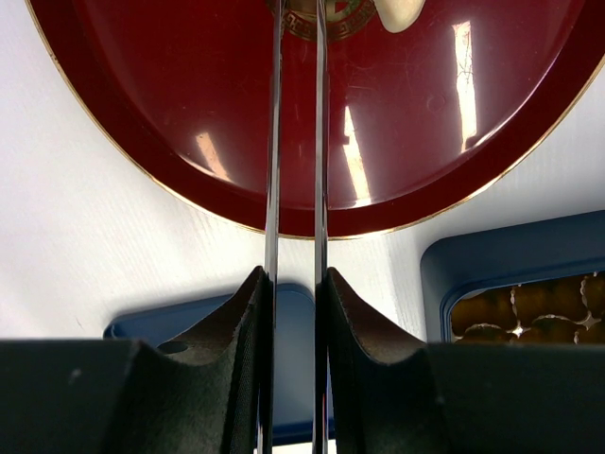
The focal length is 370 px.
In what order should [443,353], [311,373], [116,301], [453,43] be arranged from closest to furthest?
1. [443,353]
2. [453,43]
3. [116,301]
4. [311,373]

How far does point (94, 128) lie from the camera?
24.1 centimetres

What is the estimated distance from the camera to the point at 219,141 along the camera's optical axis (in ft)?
0.784

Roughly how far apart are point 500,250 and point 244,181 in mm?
174

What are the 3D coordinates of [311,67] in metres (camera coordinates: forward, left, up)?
(0.217, -0.005, 0.094)

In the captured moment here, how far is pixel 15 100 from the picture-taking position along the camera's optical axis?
235 millimetres

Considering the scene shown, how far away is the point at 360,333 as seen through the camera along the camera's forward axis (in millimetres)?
81

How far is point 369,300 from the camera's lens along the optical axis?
0.973ft

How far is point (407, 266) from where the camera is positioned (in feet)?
0.919

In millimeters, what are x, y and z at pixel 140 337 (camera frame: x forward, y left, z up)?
(326, 144, -95)

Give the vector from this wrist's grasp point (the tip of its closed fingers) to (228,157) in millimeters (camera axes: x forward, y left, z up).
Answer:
(94, 46, 65)

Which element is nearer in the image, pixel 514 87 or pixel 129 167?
pixel 514 87

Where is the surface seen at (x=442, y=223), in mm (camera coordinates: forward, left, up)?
(263, -99, 4)

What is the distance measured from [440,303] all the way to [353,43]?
0.163 meters

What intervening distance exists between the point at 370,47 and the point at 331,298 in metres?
0.161

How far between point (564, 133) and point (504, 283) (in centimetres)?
10.4

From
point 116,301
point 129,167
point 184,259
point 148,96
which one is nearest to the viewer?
point 148,96

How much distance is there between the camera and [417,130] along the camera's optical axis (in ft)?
0.754

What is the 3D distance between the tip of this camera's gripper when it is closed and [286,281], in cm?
14.4

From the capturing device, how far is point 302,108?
0.227 meters

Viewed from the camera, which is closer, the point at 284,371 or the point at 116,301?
the point at 116,301

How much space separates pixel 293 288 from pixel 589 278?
198mm

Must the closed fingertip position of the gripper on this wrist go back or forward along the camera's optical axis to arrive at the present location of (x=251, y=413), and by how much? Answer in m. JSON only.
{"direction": "back", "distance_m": 0.057}

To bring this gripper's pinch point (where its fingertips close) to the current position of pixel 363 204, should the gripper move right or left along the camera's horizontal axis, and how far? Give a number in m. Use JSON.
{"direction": "right", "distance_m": 0.044}

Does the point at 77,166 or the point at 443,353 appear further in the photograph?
the point at 77,166

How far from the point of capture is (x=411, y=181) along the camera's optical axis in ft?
0.801

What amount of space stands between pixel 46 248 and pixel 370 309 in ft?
0.942
